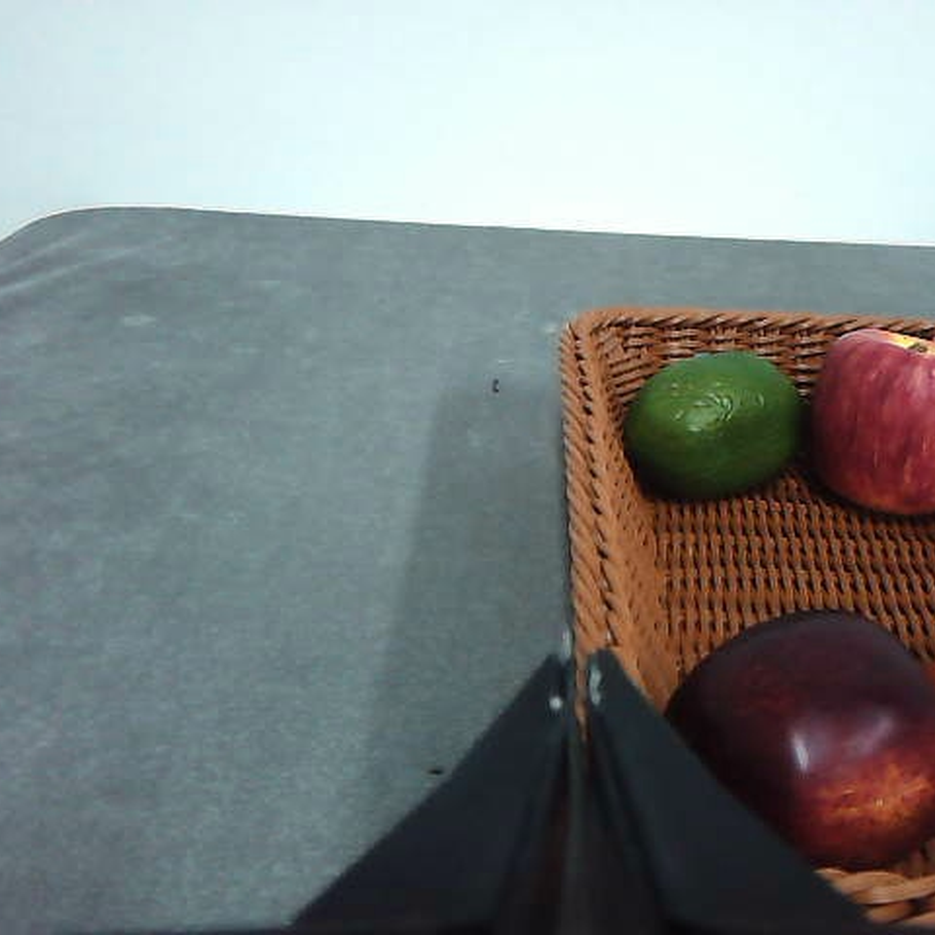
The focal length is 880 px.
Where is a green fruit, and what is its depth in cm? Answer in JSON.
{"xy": [713, 419], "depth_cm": 33.6}
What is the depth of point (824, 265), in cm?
68.2
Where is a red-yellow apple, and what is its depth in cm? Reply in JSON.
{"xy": [904, 408], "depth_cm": 32.8}
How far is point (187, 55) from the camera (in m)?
0.638
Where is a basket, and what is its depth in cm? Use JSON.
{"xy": [671, 575], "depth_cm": 32.4}
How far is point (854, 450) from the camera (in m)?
0.342
